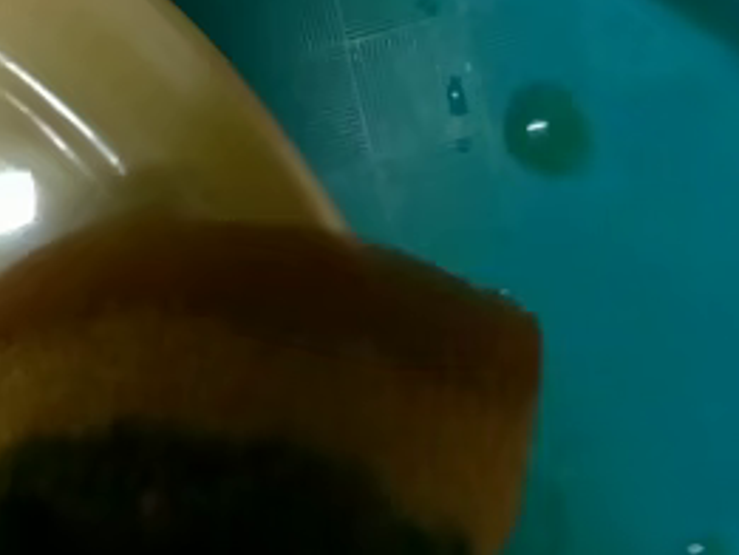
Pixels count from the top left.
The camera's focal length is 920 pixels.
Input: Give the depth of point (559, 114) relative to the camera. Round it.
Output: ~0.11m
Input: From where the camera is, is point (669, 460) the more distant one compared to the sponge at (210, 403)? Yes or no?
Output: Yes
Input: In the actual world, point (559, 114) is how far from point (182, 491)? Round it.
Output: ~0.06m
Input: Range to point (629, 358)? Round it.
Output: ~0.11m
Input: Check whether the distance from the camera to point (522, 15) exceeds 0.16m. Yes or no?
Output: No
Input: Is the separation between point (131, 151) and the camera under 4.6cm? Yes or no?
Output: No
